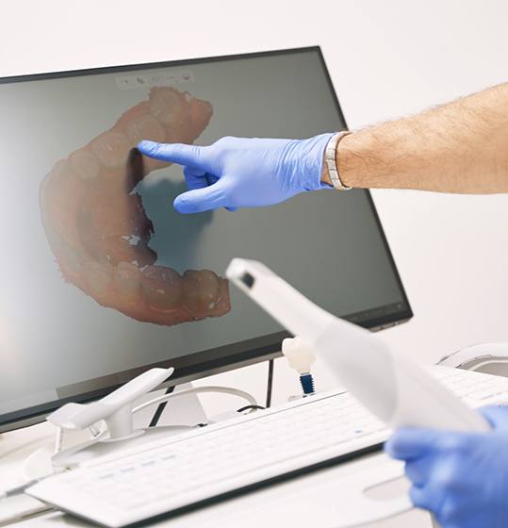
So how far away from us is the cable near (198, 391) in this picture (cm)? about 117.8 cm
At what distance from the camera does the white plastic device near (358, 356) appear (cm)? about 77.0 cm
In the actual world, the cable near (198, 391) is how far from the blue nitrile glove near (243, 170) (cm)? about 24.0 cm
